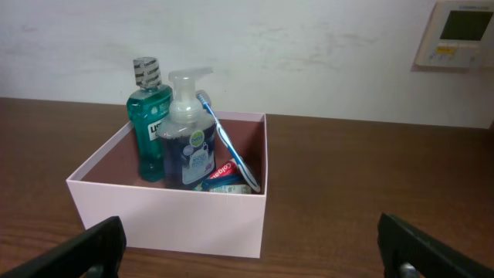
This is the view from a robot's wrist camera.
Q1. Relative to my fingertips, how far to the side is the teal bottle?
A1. left 12.5 centimeters

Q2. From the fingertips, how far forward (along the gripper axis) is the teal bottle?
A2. 23.7 centimeters

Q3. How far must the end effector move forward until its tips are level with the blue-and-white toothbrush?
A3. 23.1 centimeters

